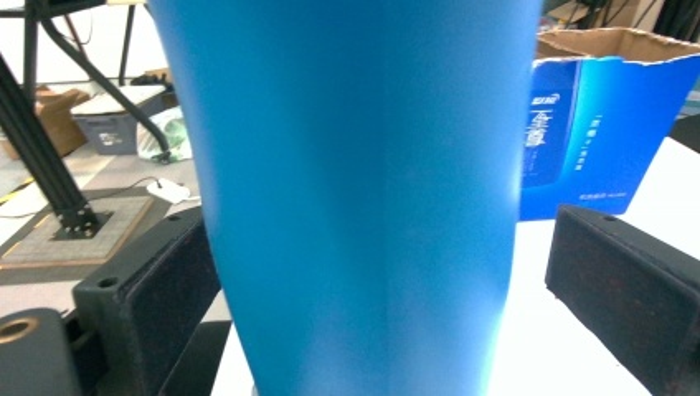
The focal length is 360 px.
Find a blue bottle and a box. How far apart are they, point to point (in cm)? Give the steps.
Blue bottle: at (354, 99), depth ~ 5.0 cm
Box: at (613, 75), depth ~ 28.4 cm
Offset across the image ~ 22.7 cm
Depth offset = 28.4 - 5.0 = 23.4 cm
Distance = sqrt(offset across the image**2 + depth offset**2) = sqrt(22.7**2 + 23.4**2) = 32.6 cm
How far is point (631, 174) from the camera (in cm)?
34.4
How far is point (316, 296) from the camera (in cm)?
6.6
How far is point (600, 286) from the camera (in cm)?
7.8
